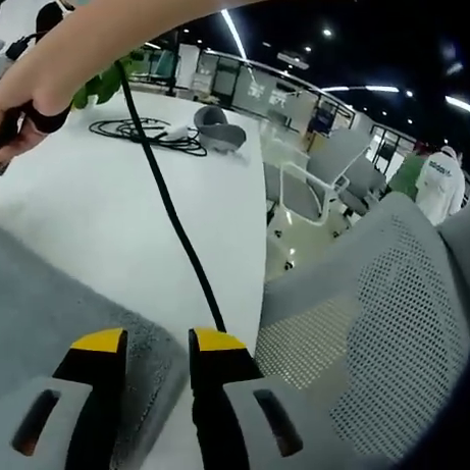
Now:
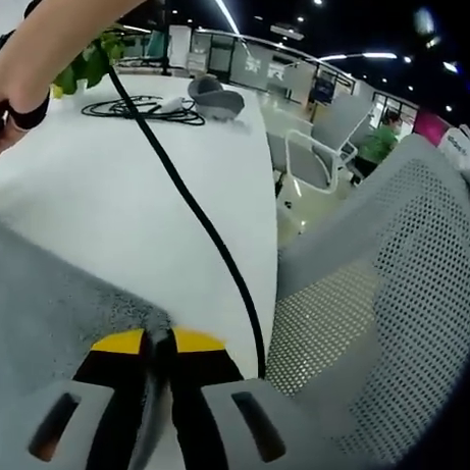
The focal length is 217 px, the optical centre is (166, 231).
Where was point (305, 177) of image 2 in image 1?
[297, 209]
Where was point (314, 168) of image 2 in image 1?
[306, 200]
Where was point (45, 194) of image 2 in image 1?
[54, 211]
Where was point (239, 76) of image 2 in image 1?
[241, 101]
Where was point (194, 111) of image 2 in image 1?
[197, 141]
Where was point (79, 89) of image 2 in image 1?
[89, 104]
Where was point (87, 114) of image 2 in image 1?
[94, 132]
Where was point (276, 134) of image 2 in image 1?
[272, 163]
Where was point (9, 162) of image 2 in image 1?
[17, 171]
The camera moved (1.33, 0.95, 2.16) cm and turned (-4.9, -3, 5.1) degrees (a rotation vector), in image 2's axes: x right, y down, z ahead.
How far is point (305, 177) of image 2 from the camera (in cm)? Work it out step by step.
Match in image 1: (297, 209)
Lens distortion: too large to triangulate
Depth ≈ 89.6 cm
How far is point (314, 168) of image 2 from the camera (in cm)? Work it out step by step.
Match in image 1: (306, 200)
Lens distortion: too large to triangulate
Depth ≈ 96.6 cm
